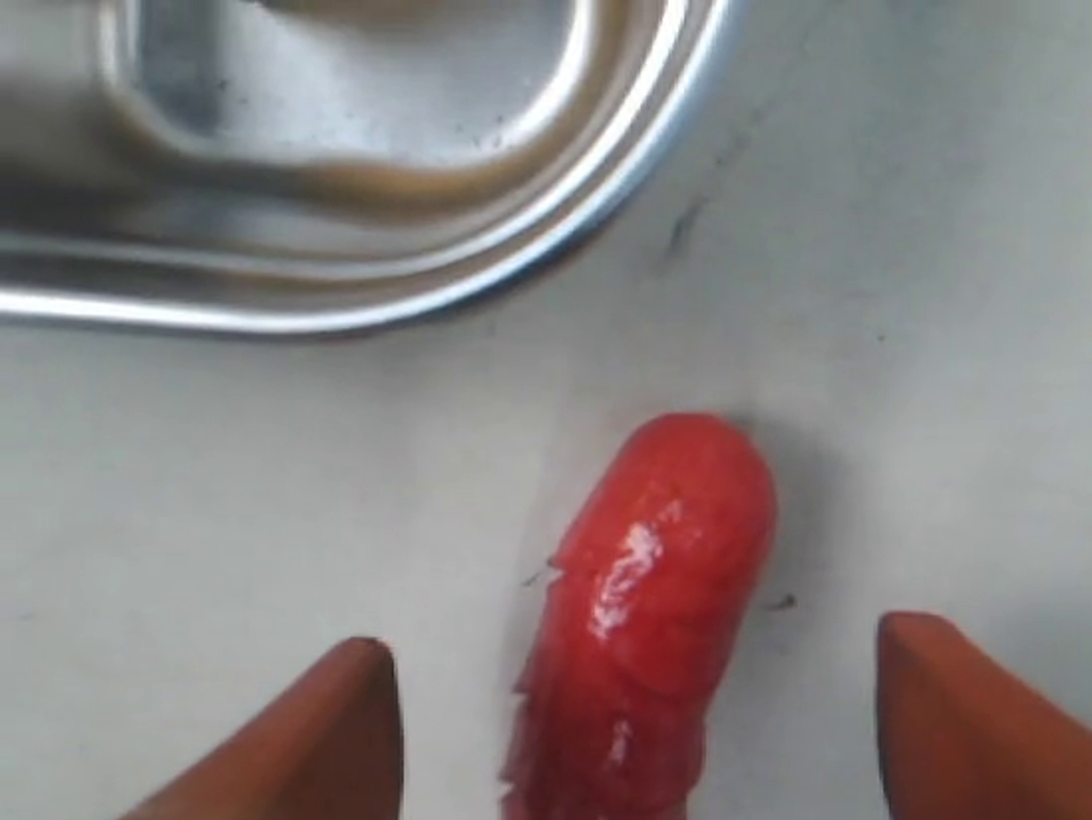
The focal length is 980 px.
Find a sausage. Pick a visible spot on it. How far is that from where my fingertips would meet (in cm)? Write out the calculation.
Where the fingertips would meet: pixel (646, 711), depth ≈ 12.0 cm
Sausage: pixel (639, 675), depth ≈ 12.7 cm
Forward = object depth − fingertip depth = 12.7 − 12.0 = 0.7 cm
Right of the fingertips ≈ -0.1 cm
Down from the fingertips ≈ -0.3 cm
Total distance = √(forward² + right² + down²) = √(0.7² + (-0.1)² + (-0.3)²) = 0.8 cm
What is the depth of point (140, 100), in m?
0.134
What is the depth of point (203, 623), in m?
0.153
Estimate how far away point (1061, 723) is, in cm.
9.0
